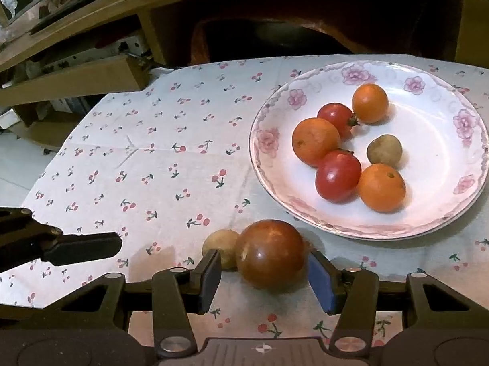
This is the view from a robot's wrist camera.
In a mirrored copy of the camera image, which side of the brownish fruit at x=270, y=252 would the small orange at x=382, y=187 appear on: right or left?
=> Left
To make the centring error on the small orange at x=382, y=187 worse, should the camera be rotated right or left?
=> Left
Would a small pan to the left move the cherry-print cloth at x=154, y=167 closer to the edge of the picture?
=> No
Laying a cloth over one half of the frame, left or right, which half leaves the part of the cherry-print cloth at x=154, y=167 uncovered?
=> Right
